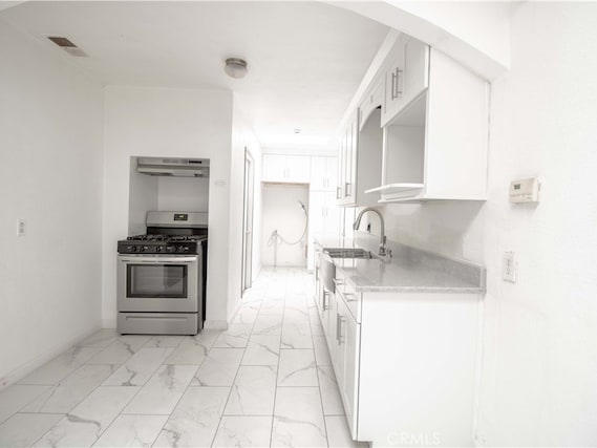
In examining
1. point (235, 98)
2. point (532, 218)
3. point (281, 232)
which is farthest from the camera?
point (281, 232)

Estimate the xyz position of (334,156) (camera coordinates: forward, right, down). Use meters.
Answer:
(6.11, 0.70, -1.32)

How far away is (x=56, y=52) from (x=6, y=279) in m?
1.73

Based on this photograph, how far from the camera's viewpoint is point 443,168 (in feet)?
4.77

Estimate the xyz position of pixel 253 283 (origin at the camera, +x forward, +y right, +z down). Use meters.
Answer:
(5.24, -0.75, 1.00)

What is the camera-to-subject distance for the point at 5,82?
2.03 m

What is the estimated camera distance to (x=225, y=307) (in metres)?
3.20

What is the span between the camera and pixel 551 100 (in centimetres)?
115

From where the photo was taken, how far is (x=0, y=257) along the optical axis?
2020mm

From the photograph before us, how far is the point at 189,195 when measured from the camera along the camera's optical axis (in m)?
3.69

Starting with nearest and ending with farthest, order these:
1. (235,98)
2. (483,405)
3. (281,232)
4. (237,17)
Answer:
(483,405), (237,17), (235,98), (281,232)

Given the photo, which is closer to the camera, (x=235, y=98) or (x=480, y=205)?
(x=480, y=205)

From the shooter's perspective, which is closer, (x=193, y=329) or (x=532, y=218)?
(x=532, y=218)

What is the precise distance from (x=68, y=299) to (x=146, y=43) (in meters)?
2.20

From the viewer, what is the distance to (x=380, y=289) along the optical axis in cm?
145

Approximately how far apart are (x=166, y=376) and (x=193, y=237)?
4.47 ft

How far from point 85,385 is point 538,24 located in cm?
318

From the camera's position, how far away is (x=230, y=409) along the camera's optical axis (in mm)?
1879

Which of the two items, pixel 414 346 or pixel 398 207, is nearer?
pixel 414 346

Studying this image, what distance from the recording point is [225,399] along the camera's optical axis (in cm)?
199

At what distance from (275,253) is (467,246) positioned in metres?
5.38

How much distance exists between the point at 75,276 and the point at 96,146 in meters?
1.23

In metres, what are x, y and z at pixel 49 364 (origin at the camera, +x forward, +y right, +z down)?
(2.41, -1.90, 1.08)
